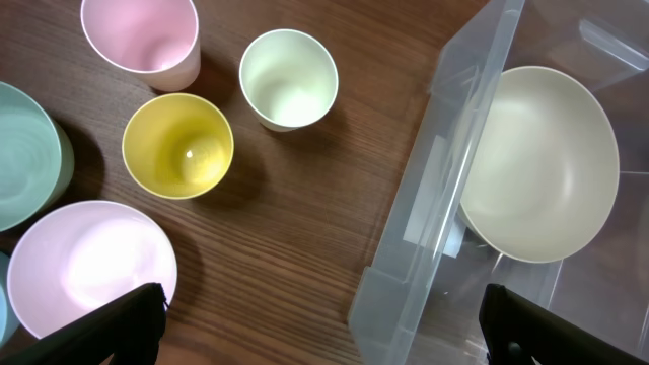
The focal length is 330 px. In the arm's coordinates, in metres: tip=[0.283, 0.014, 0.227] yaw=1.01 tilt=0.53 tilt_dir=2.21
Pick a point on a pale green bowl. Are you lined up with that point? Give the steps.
Pale green bowl: pixel (37, 156)
Spot straight below the gripper: (273, 225)
Offset right in the image ≈ -0.208 m
Offset up in the image ≈ 0.063 m
Image right, in the arm's axes = (cos(yaw), sin(yaw)) = (cos(1.01), sin(1.01)) = (0.532, 0.847)
Image up, in the arm's axes = (-sin(yaw), cos(yaw)) = (-0.847, 0.532)
Move = offset right × image right + offset up × image up = -0.208 × (0.532, 0.847) + 0.063 × (-0.847, 0.532) = (-0.164, -0.143) m
Goal = tip + move = (0.283, 0.014) + (-0.164, -0.143) = (0.119, -0.129) m
Distance to move = √((-0.164)² + (-0.143)²) = 0.218 m
Lined up (within 0.02 m)? 0.218 ≥ 0.02, so no
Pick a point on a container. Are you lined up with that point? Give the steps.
Container: pixel (580, 37)
Spot straight below the gripper: (273, 225)
Offset right in the image ≈ 0.293 m
Offset up in the image ≈ 0.190 m
Image right, in the arm's axes = (cos(yaw), sin(yaw)) = (cos(1.01), sin(1.01)) = (0.532, 0.847)
Image up, in the arm's axes = (-sin(yaw), cos(yaw)) = (-0.847, 0.532)
Move = offset right × image right + offset up × image up = 0.293 × (0.532, 0.847) + 0.190 × (-0.847, 0.532) = (-0.005, 0.349) m
Goal = tip + move = (0.283, 0.014) + (-0.005, 0.349) = (0.278, 0.363) m
Distance to move = √((-0.005)² + 0.349²) = 0.349 m
Lined up (within 0.02 m)? 0.349 ≥ 0.02, so no
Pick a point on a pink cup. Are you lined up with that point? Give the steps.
Pink cup: pixel (140, 31)
Spot straight below the gripper: (273, 225)
Offset right in the image ≈ -0.123 m
Offset up in the image ≈ 0.177 m
Image right, in the arm's axes = (cos(yaw), sin(yaw)) = (cos(1.01), sin(1.01)) = (0.532, 0.847)
Image up, in the arm's axes = (-sin(yaw), cos(yaw)) = (-0.847, 0.532)
Move = offset right × image right + offset up × image up = -0.123 × (0.532, 0.847) + 0.177 × (-0.847, 0.532) = (-0.215, -0.010) m
Goal = tip + move = (0.283, 0.014) + (-0.215, -0.010) = (0.068, 0.004) m
Distance to move = √((-0.215)² + (-0.010)²) = 0.215 m
Lined up (within 0.02 m)? 0.215 ≥ 0.02, so no
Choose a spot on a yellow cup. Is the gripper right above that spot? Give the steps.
Yellow cup: pixel (178, 142)
Spot straight below the gripper: (273, 225)
Offset right in the image ≈ -0.090 m
Offset up in the image ≈ 0.080 m
Image right, in the arm's axes = (cos(yaw), sin(yaw)) = (cos(1.01), sin(1.01)) = (0.532, 0.847)
Image up, in the arm's axes = (-sin(yaw), cos(yaw)) = (-0.847, 0.532)
Move = offset right × image right + offset up × image up = -0.090 × (0.532, 0.847) + 0.080 × (-0.847, 0.532) = (-0.116, -0.034) m
Goal = tip + move = (0.283, 0.014) + (-0.116, -0.034) = (0.167, -0.020) m
Distance to move = √((-0.116)² + (-0.034)²) = 0.121 m
Lined up (within 0.02 m)? 0.121 ≥ 0.02, so no
